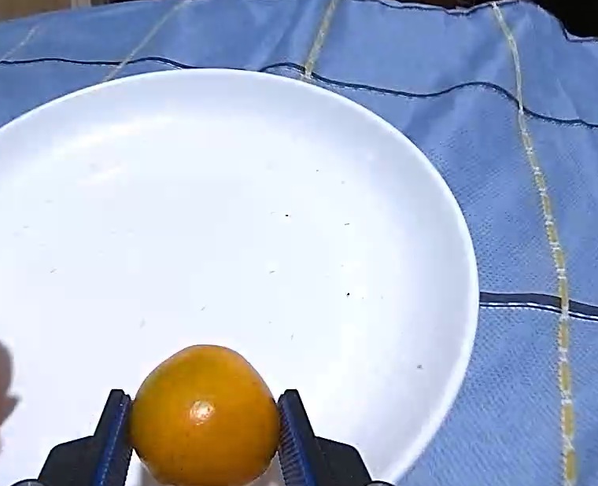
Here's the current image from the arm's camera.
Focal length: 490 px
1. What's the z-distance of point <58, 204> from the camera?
around 228 millimetres
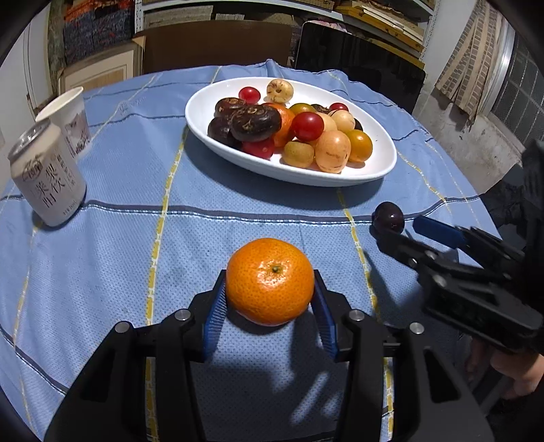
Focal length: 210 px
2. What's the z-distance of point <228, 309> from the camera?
around 120 millimetres
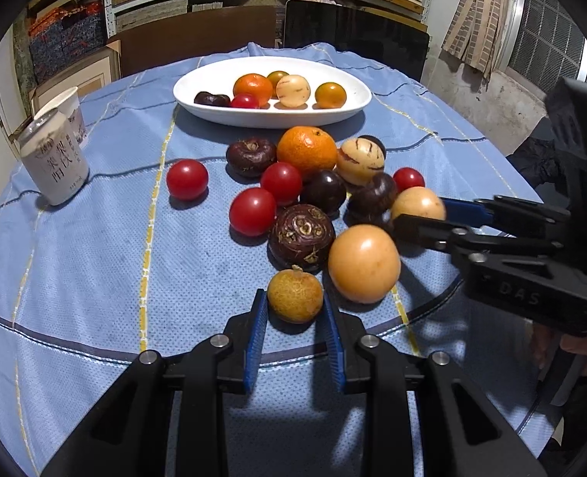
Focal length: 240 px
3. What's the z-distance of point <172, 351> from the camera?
around 108 millimetres
